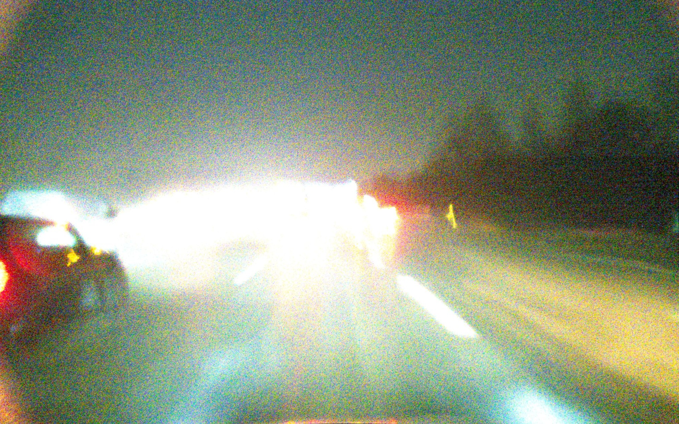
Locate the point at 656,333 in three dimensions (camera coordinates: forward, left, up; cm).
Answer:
(740, -403, -155)

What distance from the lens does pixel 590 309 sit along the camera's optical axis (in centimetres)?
936

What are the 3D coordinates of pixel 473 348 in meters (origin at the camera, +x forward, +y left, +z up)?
(6.58, -1.48, -1.54)

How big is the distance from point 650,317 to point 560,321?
167 centimetres

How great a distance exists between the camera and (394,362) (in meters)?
5.97

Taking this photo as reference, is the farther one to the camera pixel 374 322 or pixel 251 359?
pixel 374 322

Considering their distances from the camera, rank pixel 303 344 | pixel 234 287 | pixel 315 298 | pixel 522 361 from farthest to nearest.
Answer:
pixel 234 287 > pixel 315 298 > pixel 303 344 > pixel 522 361

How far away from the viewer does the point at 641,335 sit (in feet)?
24.1

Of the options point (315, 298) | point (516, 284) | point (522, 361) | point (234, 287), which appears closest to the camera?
point (522, 361)

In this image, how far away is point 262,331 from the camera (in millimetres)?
7336

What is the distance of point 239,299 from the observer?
10090 mm

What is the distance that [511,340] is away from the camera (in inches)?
273

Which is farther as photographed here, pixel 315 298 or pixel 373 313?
pixel 315 298

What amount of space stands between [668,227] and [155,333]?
20.2m

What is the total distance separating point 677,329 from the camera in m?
7.70

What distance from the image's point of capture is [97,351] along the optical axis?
6.28 m

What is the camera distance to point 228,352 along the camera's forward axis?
630 centimetres

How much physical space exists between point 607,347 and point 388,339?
2.56 m

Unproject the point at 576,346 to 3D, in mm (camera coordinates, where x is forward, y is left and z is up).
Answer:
(6745, -2735, -1548)

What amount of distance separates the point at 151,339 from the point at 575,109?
4289 centimetres

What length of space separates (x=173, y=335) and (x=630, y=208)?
30.8 meters

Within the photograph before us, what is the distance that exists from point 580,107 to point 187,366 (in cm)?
4356

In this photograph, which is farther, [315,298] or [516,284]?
[516,284]
